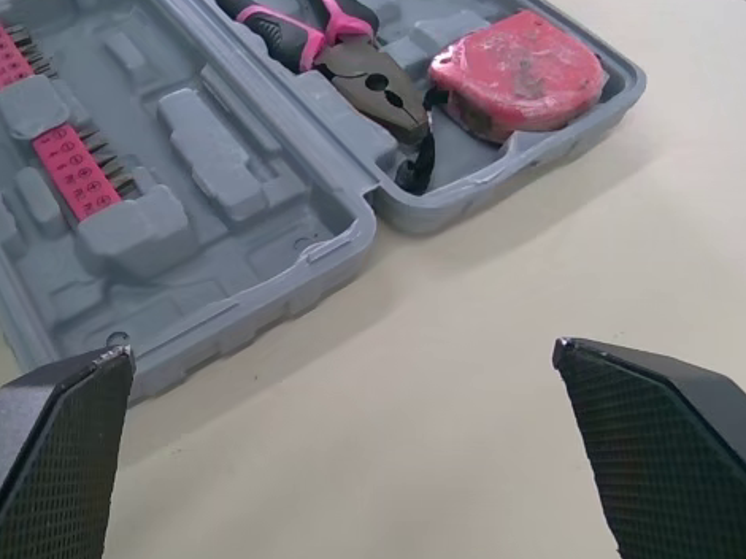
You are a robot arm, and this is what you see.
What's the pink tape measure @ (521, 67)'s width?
0.059 m

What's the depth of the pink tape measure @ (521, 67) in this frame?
0.242 m

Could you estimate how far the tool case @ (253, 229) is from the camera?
0.217 m

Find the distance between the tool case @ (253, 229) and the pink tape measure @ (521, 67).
0.124 m

